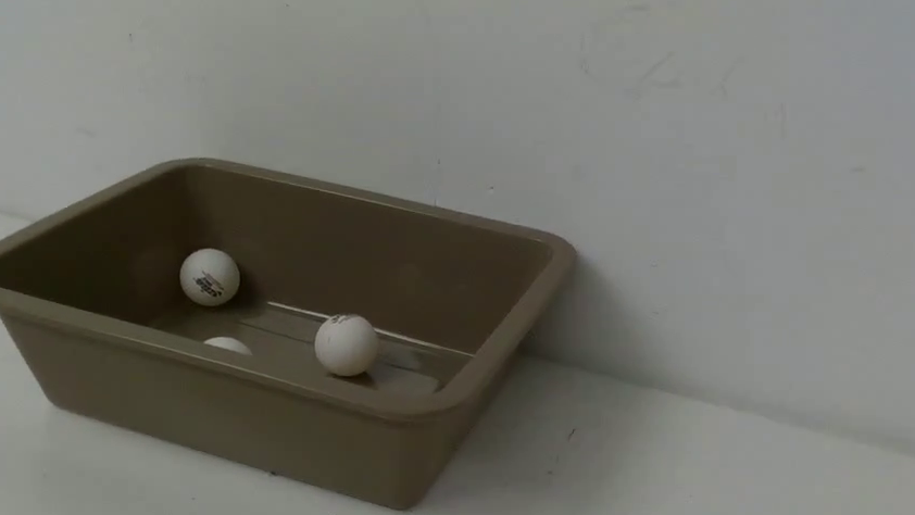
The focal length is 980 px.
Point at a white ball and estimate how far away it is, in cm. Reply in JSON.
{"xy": [210, 277], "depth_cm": 63.9}
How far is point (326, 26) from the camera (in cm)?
59.7
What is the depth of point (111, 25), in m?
0.65
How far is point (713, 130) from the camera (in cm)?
54.2
